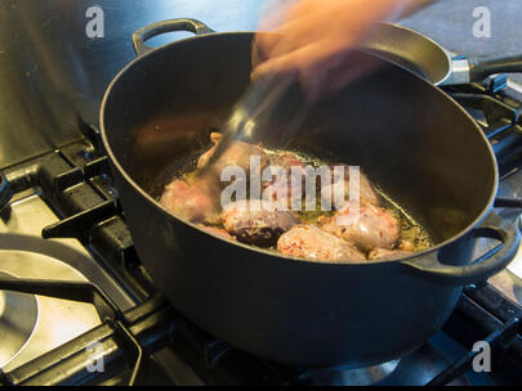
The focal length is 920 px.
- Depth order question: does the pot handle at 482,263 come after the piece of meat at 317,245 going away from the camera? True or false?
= false
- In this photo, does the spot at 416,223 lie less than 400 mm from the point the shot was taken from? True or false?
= false
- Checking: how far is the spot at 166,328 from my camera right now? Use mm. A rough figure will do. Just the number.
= 683
